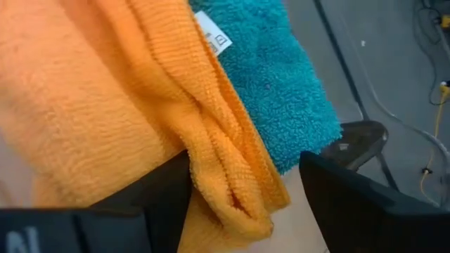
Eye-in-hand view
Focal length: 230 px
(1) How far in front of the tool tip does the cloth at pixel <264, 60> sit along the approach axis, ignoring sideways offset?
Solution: 0.02 m
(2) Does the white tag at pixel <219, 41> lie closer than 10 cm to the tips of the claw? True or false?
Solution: true
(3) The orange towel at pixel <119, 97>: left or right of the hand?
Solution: left
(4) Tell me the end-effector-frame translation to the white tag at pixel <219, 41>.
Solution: left by 0.01 m, up by 0.06 m, forward by 0.01 m
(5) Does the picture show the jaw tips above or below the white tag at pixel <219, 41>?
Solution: below
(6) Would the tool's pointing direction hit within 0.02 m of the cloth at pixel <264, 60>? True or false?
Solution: false
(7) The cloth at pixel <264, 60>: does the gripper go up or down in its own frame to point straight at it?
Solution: up
